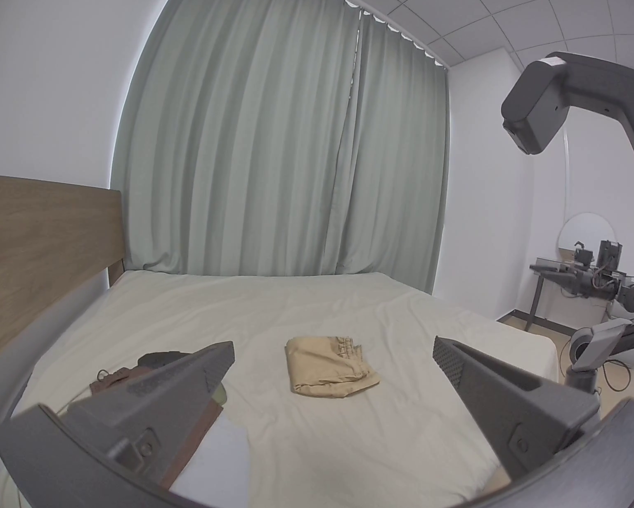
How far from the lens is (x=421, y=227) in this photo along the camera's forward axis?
2.009 meters

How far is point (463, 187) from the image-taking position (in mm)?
1877

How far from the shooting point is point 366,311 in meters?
1.082

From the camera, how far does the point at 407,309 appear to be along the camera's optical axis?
1126mm

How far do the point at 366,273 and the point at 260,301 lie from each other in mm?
1098

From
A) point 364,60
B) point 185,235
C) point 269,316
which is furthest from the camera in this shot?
point 364,60

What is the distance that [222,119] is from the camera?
114.2 centimetres

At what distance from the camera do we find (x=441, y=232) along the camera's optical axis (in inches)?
82.95

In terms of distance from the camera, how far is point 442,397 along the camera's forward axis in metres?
0.494

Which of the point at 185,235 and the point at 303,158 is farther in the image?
the point at 303,158

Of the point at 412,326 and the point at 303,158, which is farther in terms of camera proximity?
the point at 303,158

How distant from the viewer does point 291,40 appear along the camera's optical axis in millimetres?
1121

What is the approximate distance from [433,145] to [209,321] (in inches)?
94.73

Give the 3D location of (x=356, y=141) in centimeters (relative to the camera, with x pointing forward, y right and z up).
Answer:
(151.3, 29.8, 86.9)

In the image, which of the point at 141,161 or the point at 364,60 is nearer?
the point at 141,161

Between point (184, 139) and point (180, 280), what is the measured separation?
832mm

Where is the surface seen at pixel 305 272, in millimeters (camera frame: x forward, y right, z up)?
(1665, -88, -144)

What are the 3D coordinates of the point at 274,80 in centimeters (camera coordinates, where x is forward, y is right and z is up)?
(118.5, -30.6, 117.4)

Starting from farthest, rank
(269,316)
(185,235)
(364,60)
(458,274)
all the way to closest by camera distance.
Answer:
(458,274) → (364,60) → (185,235) → (269,316)

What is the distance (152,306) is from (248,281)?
2.003 feet

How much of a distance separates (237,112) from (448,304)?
1827 millimetres

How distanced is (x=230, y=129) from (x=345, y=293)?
4.113 ft

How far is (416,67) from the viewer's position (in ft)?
5.352
